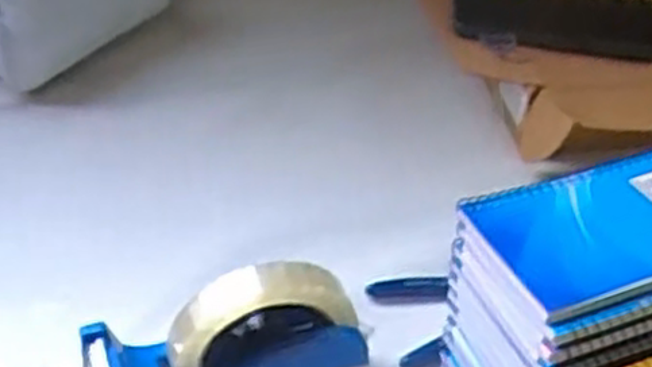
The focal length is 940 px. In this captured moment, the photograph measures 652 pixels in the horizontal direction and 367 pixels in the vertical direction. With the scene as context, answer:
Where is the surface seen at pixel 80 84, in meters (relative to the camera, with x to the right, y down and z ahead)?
(-0.208, -0.084, 0.793)

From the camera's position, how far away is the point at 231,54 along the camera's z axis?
2.804 feet

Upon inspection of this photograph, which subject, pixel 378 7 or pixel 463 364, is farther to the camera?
pixel 378 7

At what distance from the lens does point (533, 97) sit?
0.71 meters

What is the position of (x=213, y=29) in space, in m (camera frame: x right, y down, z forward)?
(-0.108, -0.148, 0.904)

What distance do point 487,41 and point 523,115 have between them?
66mm

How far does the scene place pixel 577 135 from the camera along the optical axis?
664mm

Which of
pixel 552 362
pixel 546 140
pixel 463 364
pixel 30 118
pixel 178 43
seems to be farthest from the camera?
pixel 178 43

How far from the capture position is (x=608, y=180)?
50.2 cm

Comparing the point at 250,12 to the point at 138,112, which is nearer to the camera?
the point at 138,112

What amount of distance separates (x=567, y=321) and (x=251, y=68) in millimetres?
477

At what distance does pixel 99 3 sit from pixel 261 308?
41.4cm

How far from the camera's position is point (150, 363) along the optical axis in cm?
50.9

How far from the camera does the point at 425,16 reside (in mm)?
838

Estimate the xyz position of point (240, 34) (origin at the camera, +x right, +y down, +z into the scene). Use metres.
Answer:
(-0.080, -0.139, 0.879)

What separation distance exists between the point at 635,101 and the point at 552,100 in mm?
59

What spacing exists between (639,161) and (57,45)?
492 millimetres

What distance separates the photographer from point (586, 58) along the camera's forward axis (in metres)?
0.73

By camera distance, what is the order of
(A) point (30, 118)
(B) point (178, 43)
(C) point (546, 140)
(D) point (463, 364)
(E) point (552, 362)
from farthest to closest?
(B) point (178, 43) > (A) point (30, 118) > (C) point (546, 140) > (D) point (463, 364) > (E) point (552, 362)

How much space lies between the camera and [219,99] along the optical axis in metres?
0.82

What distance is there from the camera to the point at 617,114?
2.232ft

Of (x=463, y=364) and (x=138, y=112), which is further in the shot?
(x=138, y=112)

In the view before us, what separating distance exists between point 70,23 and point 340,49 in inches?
9.28
